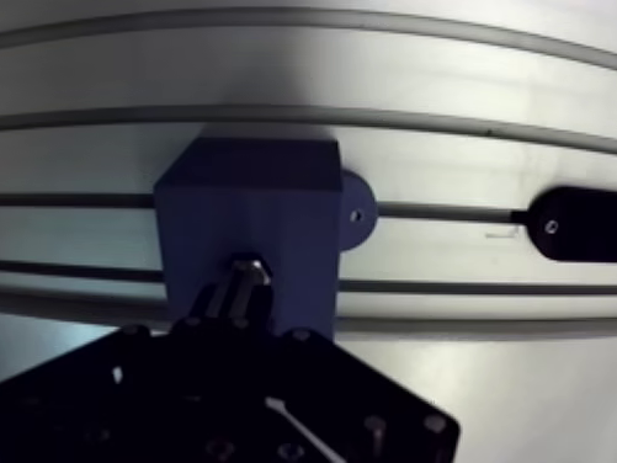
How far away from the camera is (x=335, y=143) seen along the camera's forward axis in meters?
0.230

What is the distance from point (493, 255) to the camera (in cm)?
26.5

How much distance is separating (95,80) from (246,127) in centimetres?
8.7

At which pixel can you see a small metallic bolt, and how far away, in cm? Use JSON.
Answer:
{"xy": [244, 265], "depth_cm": 18.4}

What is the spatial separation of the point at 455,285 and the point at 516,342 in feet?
0.199

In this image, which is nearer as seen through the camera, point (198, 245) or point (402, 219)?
point (198, 245)

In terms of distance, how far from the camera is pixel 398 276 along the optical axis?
0.273 m

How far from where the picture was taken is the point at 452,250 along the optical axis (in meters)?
0.265

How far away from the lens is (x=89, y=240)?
26.8 cm

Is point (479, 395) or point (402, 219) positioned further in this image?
point (479, 395)

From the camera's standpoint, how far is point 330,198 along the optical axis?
0.178 meters

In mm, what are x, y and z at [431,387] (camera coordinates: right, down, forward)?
(83, 106, 301)

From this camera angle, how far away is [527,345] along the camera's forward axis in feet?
0.930

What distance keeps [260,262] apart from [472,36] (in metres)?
0.154

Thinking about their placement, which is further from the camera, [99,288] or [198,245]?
[99,288]

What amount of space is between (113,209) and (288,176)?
0.126 m

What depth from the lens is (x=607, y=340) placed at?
28.2cm

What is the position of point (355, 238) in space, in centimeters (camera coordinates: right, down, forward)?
(2.5, 0.4, 24.9)
